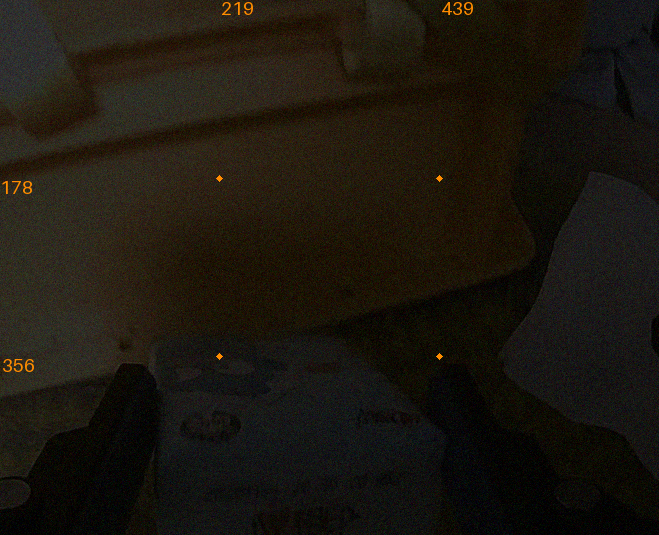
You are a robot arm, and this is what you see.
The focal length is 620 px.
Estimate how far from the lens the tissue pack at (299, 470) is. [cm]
Roughly 10.2cm
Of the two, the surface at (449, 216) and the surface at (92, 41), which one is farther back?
The surface at (449, 216)
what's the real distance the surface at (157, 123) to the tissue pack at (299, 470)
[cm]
Roughly 11.2cm
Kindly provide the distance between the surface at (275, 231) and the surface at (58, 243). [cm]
Roughly 8.0cm
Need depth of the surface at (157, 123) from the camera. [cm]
Roughly 17.0cm
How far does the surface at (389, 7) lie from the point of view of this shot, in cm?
Roughly 16.4cm
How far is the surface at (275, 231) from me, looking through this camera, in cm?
Roughly 23.0cm
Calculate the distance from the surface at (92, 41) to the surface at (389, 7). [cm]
Roughly 8.4cm
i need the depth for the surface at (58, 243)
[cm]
Roughly 19.8cm
